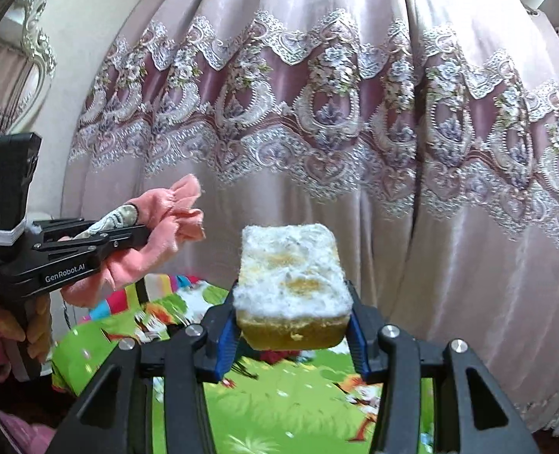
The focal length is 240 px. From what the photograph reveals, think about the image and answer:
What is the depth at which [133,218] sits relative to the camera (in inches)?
7.25

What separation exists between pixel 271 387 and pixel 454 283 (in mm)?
582

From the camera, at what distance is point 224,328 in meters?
0.082

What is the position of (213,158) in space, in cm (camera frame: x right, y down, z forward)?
(-22.2, -22.5, 75.2)

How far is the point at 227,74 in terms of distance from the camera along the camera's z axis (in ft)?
2.305

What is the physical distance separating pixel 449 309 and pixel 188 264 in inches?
36.28

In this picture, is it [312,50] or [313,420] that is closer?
[313,420]

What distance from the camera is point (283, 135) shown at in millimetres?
693

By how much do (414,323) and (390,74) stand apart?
0.784 m

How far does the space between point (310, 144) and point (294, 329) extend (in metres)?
0.629

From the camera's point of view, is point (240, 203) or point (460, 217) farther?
point (240, 203)

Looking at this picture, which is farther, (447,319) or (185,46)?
(185,46)

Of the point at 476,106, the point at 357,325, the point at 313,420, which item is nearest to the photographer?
the point at 357,325

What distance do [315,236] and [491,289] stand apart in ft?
2.395

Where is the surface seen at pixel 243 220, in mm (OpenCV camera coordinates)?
(-110, -21, 738)

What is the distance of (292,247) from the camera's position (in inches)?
4.39

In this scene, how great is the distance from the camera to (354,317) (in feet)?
0.281

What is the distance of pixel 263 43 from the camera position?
61.5 centimetres

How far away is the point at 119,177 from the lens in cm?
73.7

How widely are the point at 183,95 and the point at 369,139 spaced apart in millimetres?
645

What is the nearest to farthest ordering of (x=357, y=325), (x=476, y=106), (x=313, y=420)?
(x=357, y=325) → (x=313, y=420) → (x=476, y=106)

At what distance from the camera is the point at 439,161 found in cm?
51.9

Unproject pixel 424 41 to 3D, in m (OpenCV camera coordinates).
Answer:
(0.447, -0.588, 0.471)
